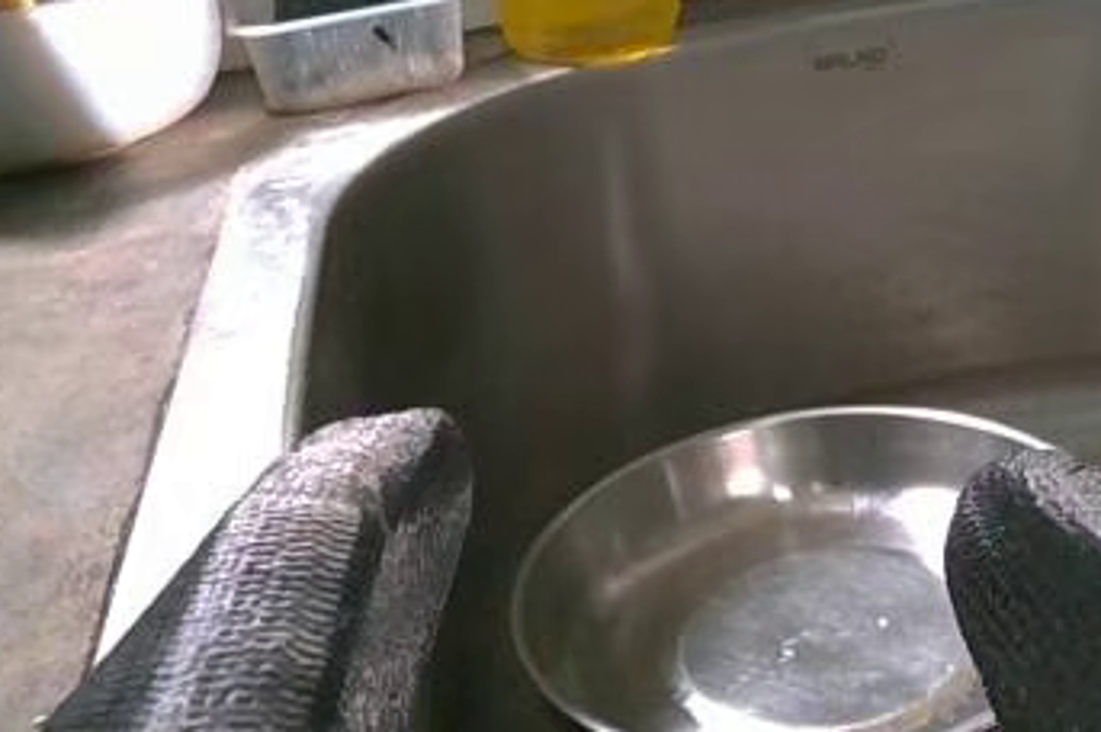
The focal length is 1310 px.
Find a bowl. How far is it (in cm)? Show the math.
Position in the image: (59, 85)
Edge pixels: (6, 15), (41, 168)
Size in pixels = √((41 - 6)² + (168 - 15)²) = 157 px
True size ≈ 5.1 cm
Distance = focal length · true size / size in pixels = 1310 · 5.1 / 157 = 42.6 cm
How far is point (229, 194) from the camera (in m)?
0.384
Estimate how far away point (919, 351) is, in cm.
55.0
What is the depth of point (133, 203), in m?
0.390
